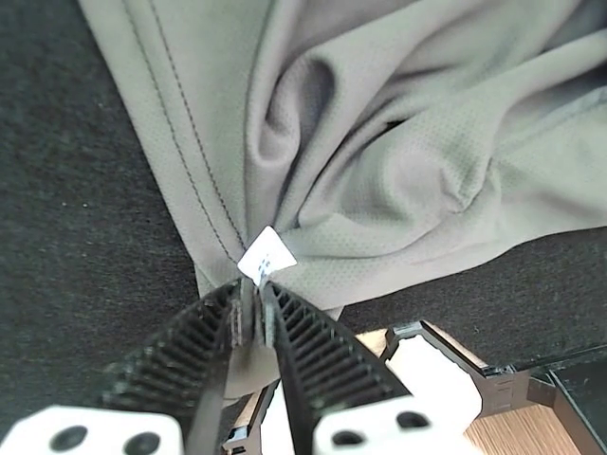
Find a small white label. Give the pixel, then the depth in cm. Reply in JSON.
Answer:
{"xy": [266, 259], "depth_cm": 15.8}

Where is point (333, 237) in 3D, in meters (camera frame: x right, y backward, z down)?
(0.011, -0.156, 0.004)

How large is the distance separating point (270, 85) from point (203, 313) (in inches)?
3.00

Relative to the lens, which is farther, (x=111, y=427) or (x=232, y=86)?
(x=232, y=86)

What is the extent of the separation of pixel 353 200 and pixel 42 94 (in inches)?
4.52

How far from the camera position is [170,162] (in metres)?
0.152

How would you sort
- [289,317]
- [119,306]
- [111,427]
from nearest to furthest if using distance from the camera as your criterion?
[111,427]
[289,317]
[119,306]

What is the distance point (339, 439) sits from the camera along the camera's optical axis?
0.261ft

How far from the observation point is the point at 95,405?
0.084 m

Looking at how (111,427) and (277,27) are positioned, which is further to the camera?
(277,27)

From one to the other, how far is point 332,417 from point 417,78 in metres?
0.126

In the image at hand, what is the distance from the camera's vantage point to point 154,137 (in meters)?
0.149

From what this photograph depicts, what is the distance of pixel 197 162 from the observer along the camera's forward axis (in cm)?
15.3

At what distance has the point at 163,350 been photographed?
10.3 cm

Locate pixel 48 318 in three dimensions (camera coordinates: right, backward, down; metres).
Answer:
(-0.109, -0.185, 0.040)

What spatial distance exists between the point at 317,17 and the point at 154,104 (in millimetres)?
61

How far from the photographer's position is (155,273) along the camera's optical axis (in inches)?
6.93

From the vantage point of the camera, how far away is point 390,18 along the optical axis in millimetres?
140
